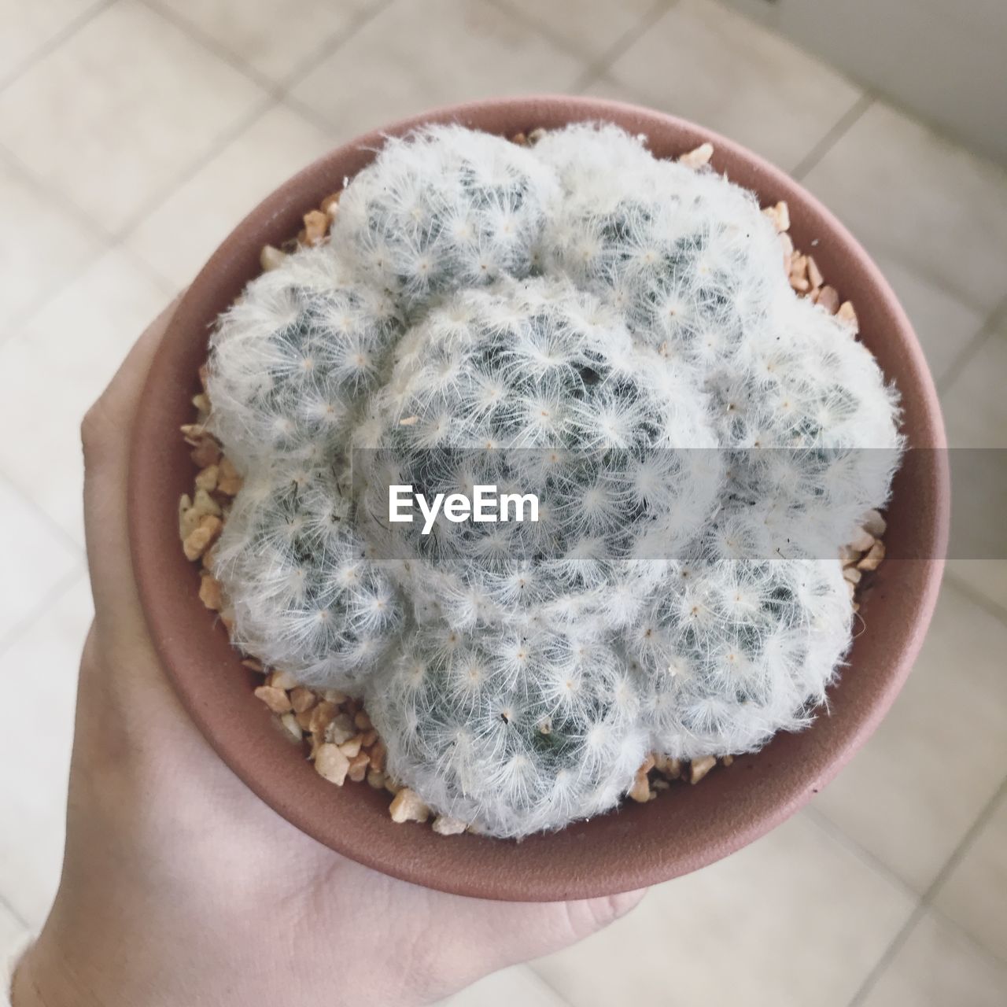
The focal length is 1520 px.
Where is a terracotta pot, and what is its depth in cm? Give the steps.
Pixel: (630, 828)
Opposite edges: (135, 562), (932, 586)
Apparent span = sqrt((932 - 135)**2 + (586 - 562)**2) = 797 px
True span ~ 13.5 cm
Depth = focal length * true span / apparent span = 1520 * 13.5 / 797 = 25.7 cm
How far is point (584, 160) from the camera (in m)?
0.261
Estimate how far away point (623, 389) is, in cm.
22.6
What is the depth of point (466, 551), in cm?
22.9
